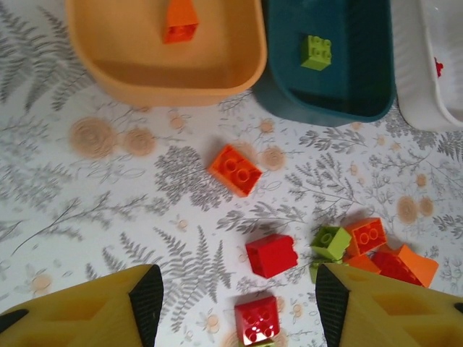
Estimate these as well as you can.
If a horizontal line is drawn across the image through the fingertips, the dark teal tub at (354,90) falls above it.
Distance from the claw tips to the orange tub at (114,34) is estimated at 27.7 cm.
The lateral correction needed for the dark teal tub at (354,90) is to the right.
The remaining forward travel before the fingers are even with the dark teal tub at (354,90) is 30.5 cm.
